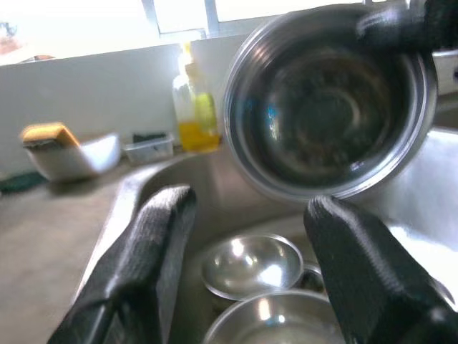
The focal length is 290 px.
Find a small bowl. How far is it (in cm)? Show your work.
Position in the image: (247, 265)
Opposite edges: (202, 277), (300, 253)
Size in the image = √((300 - 202)² + (277 - 253)²) = 101 px
Physical size ≈ 15.0 cm
Distance from the camera = focal length · physical size / size in the image = 290 · 15.0 / 101 = 43.1 cm
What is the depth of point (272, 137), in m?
0.268
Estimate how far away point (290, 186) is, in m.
0.249
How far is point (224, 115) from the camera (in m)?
0.249
